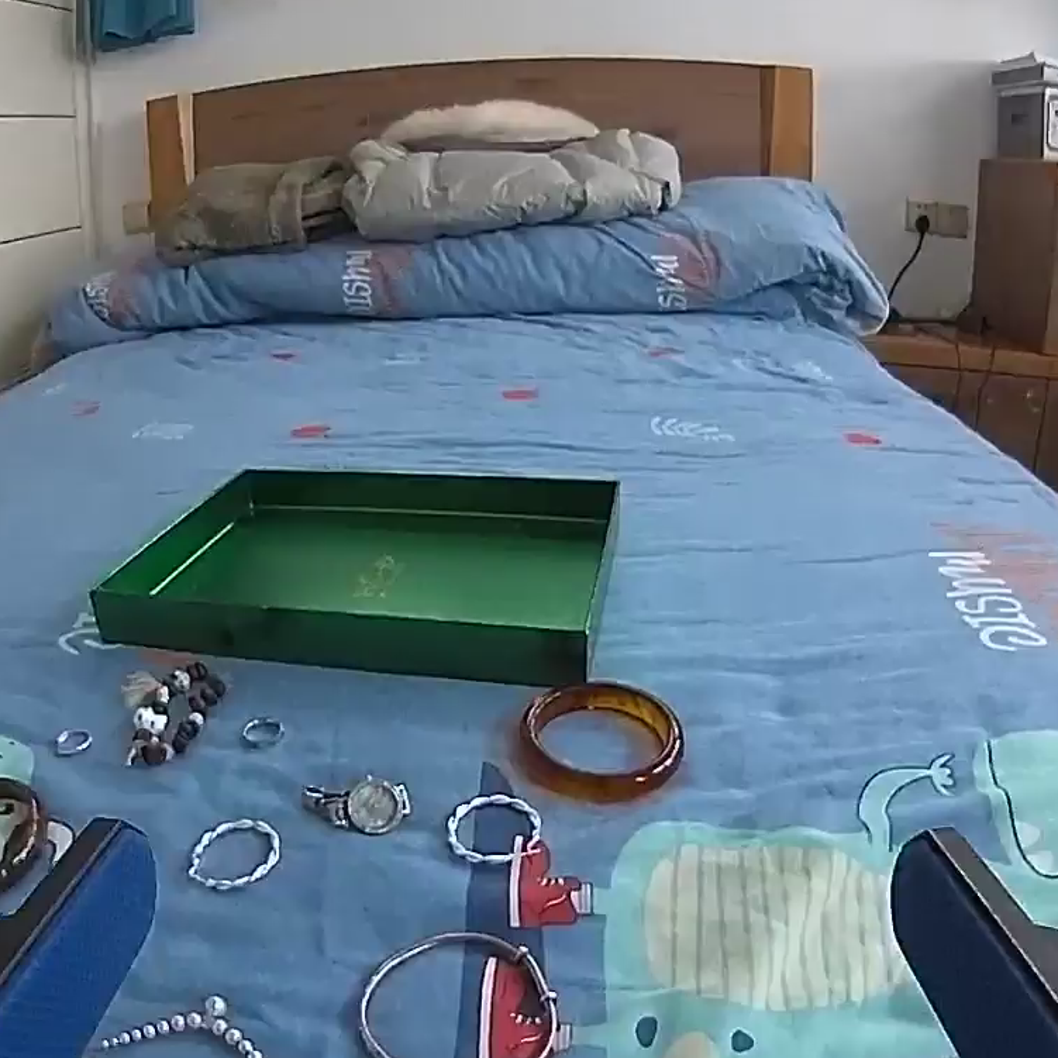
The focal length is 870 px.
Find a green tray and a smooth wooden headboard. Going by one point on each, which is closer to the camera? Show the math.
Green tray: at (328, 569), depth ≈ 56.8 cm
Smooth wooden headboard: at (727, 117), depth ≈ 171.3 cm
Comparison: 56.8 < 171.3
Answer: green tray
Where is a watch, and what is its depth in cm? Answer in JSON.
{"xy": [375, 805], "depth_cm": 36.0}
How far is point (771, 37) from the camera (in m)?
1.662
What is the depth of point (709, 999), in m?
0.271
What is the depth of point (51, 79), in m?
1.619
